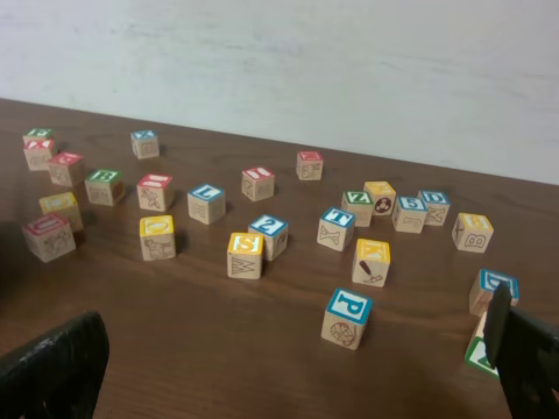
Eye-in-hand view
nearer the camera? point (7,270) or point (312,367) Answer: point (312,367)
closer to camera: point (538,77) or point (191,23)? Answer: point (538,77)
Quick one: depth of point (497,91) in millimetres? Just the number. Answer: 515
What is the true 3D distance from point (108,97) to point (497,91) in millimetres? Just the number. Answer: 624
ok so point (108,97) and point (387,321), which one is further away from the camera in this shot Answer: point (108,97)
I want to know how far point (312,367) is from point (387,321). In millimetres, please. Just the number. Answer: 81
How far is point (538,77) to point (7,270) in millimetres? Just the number. Answer: 656
